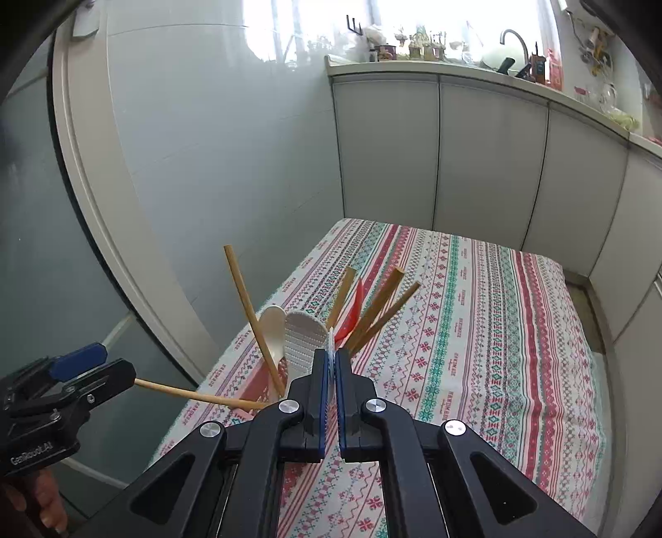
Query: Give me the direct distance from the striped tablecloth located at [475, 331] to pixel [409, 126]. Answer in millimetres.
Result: About 766 mm.
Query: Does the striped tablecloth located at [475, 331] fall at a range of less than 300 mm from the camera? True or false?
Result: False.
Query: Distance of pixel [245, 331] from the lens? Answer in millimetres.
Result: About 395 mm.
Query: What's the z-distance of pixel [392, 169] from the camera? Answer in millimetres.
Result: About 898 mm.
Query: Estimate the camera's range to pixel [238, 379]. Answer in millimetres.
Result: About 332 mm.
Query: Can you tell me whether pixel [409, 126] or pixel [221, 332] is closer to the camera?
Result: Pixel [221, 332].
